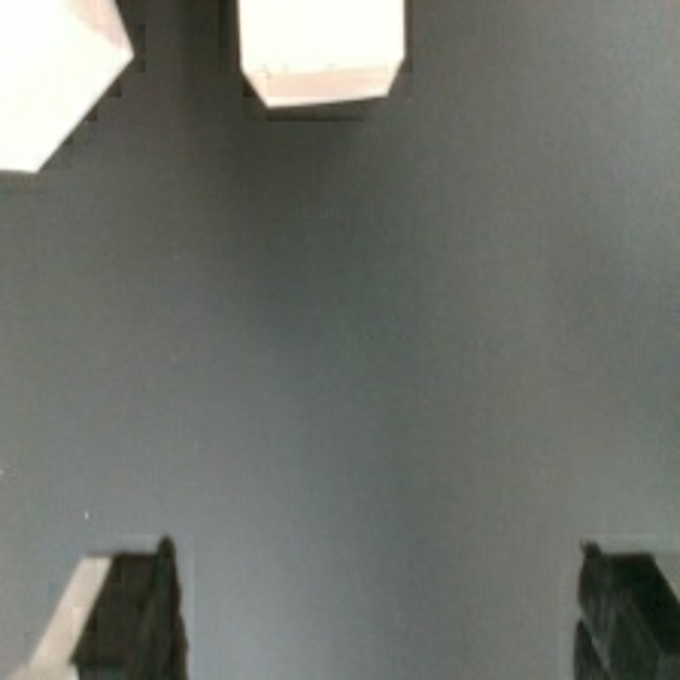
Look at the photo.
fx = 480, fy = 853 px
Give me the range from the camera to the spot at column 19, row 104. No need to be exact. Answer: Its depth is about 10 cm.
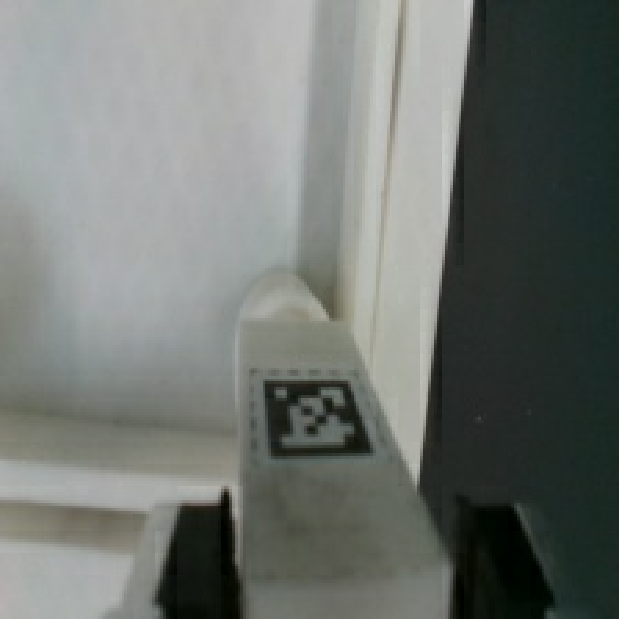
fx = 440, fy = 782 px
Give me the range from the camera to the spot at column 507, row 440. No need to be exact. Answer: Its depth is about 18 cm.
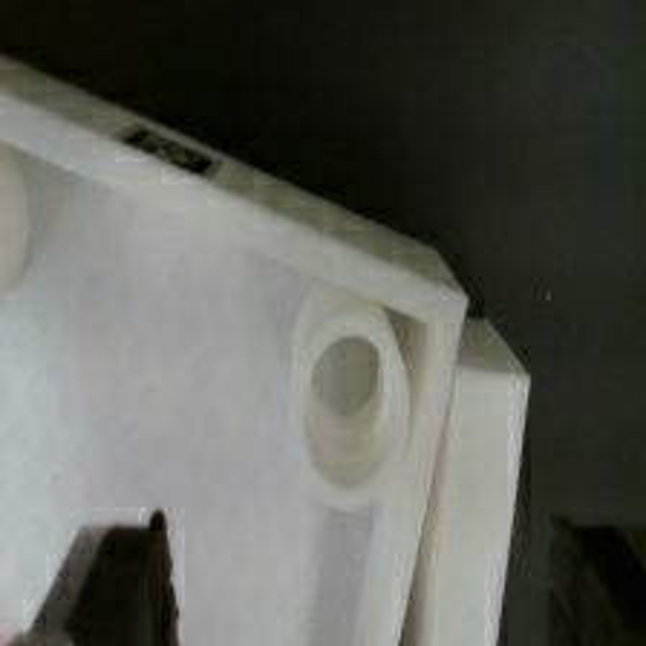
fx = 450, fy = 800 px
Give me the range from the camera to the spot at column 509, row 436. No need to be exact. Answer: Its depth is about 13 cm.
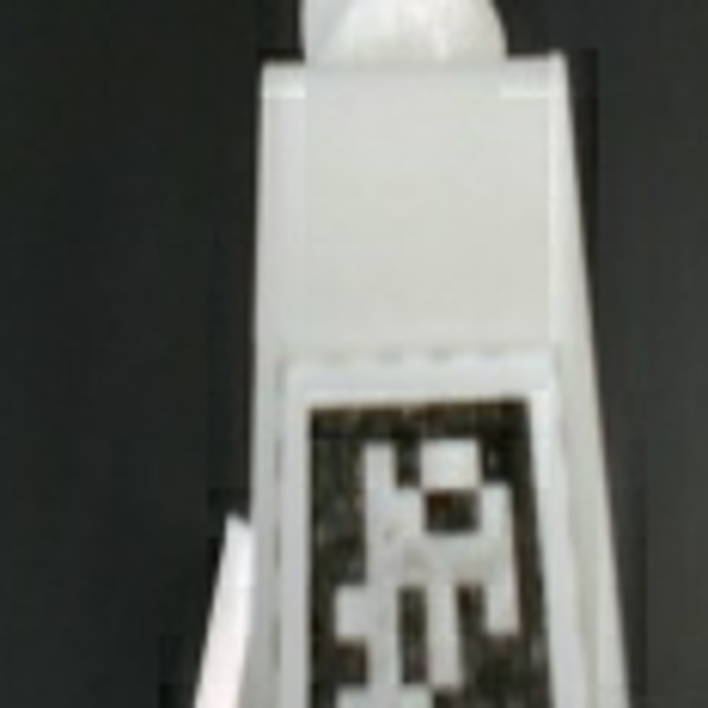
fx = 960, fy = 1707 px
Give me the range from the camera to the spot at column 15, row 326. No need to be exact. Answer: Its depth is about 19 cm.
